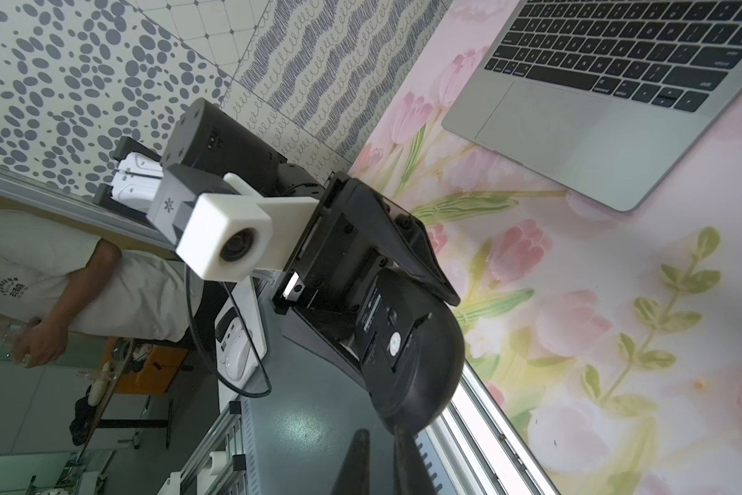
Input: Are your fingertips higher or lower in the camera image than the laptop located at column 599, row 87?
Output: Lower.
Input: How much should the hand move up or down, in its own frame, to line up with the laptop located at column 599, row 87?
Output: 4.1 in up.
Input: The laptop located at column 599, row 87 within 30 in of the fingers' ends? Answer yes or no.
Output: Yes.
